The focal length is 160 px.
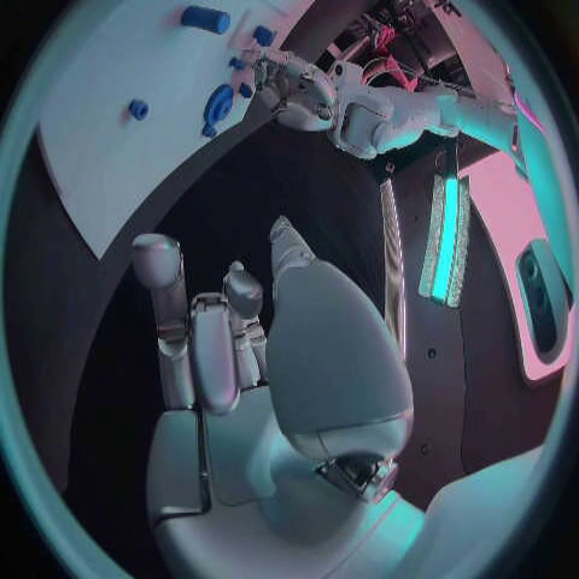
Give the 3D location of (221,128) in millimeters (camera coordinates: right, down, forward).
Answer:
(-134, -271, 264)

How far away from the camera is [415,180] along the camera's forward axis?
6.257 feet

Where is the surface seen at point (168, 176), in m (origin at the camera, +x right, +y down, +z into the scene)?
(-0.198, -0.153, 0.209)

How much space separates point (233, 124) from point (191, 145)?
0.152 meters

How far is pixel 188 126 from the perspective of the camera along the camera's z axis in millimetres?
167

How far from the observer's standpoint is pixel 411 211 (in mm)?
1803

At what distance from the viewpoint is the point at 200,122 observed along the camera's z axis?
0.187 meters

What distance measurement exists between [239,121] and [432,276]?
2.091ft

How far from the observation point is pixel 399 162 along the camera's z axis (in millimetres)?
2234

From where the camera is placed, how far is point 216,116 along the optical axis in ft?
0.634

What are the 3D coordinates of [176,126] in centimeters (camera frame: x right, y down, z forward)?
(-14.3, -17.2, 14.4)

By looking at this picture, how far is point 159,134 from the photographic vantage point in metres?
0.126

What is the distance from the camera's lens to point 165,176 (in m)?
0.196

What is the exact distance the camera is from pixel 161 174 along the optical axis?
18.1cm
